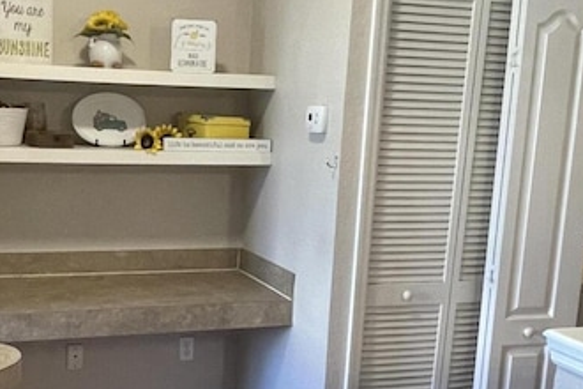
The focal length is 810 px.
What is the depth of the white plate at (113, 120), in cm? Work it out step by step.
Endpoints: (71, 120), (146, 120)
Physical size ≈ 29.8 cm
Size in pixels = 146 - 71 = 75 px
Depth = focal length * physical size / size in pixels = 810 * 29.8 / 75 = 321.8 cm
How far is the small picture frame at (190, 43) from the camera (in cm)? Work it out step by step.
Endpoints: (194, 19), (194, 73)
Physical size ≈ 21.0 cm
Size in pixels = 73 - 19 = 54 px
Depth = focal length * physical size / size in pixels = 810 * 21.0 / 54 = 315.0 cm
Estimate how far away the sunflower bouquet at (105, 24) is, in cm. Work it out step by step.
Endpoints: (78, 33), (130, 36)
Physical size ≈ 19.1 cm
Size in pixels = sqrt((130 - 78)^2 + (36 - 33)^2) = 52 px
Depth = focal length * physical size / size in pixels = 810 * 19.1 / 52 = 297.5 cm
